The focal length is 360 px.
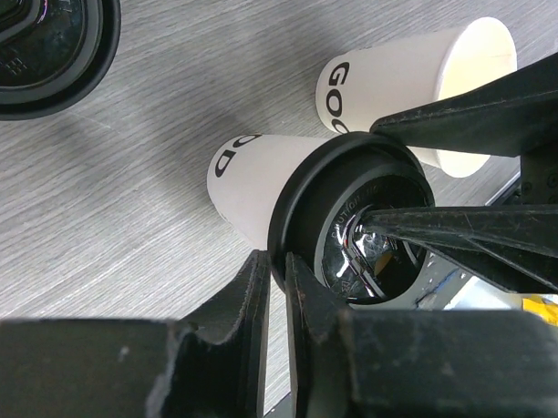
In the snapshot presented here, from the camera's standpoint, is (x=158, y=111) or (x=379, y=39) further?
(x=379, y=39)

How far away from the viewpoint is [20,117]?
14.1 centimetres

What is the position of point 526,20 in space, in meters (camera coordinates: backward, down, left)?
(-0.423, -0.227, -0.297)

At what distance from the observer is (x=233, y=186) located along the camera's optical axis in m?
0.194

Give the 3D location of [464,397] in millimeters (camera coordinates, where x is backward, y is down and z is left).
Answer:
(-29, 16, -16)

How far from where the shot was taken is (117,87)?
19.4cm

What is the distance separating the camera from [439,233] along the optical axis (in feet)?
0.442

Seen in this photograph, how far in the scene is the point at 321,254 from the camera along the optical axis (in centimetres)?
13.6

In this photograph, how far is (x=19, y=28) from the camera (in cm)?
12.5

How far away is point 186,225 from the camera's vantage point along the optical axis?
9.47 inches

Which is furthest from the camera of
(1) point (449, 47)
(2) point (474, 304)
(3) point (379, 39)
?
(2) point (474, 304)

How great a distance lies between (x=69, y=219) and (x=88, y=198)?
1.5 centimetres

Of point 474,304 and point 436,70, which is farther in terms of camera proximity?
point 474,304

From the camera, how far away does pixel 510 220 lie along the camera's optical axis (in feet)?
0.386

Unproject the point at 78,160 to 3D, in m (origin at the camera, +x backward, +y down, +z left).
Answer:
(-0.193, -0.026, 0.108)

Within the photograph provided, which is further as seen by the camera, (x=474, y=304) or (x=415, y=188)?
(x=474, y=304)

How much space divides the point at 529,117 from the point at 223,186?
149 mm

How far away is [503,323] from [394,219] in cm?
10.9

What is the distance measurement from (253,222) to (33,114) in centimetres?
10.0

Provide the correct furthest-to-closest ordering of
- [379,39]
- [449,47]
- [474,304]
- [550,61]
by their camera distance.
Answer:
1. [474,304]
2. [379,39]
3. [449,47]
4. [550,61]

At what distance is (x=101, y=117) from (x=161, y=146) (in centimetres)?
3.6

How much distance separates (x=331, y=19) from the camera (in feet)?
0.858

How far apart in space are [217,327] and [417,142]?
0.135m
